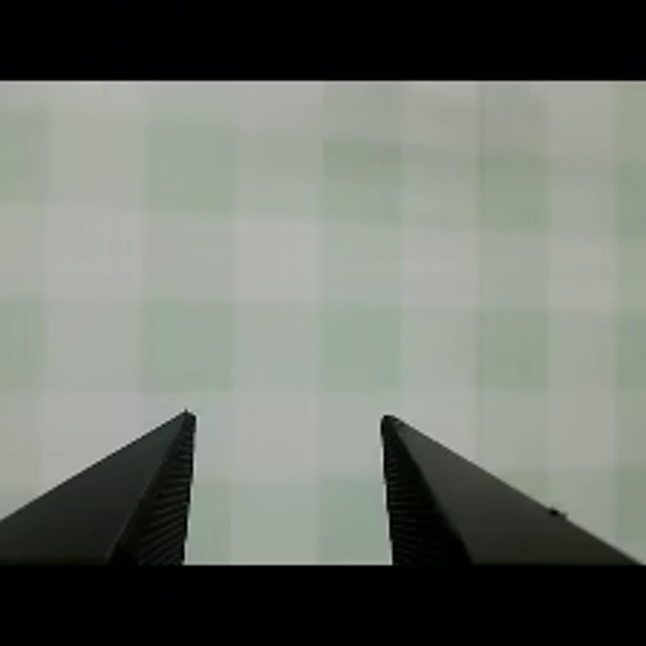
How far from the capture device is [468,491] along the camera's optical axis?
0.089 meters

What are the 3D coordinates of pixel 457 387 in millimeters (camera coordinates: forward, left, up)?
(329, -74, -26)

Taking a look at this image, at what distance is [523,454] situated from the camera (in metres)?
0.336

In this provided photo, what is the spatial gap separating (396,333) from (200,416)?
3.85 inches

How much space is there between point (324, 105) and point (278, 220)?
0.059m

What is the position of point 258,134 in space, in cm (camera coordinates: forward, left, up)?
(31.1, 1.9, 9.0)

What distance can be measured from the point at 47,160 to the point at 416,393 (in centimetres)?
19.2

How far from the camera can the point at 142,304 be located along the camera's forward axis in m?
0.295

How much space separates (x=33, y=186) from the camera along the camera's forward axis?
286mm

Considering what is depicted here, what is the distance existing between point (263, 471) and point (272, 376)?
42 mm

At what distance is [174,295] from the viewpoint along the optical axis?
0.978 ft

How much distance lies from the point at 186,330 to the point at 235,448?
2.19 inches

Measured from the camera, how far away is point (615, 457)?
0.349m

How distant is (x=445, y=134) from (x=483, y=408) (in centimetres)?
13.3

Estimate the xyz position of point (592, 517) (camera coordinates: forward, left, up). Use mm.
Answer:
(344, -145, -91)

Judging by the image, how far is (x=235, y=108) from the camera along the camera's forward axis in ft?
1.013

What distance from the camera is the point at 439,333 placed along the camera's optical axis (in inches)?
12.91

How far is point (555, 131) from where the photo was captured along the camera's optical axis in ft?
1.143
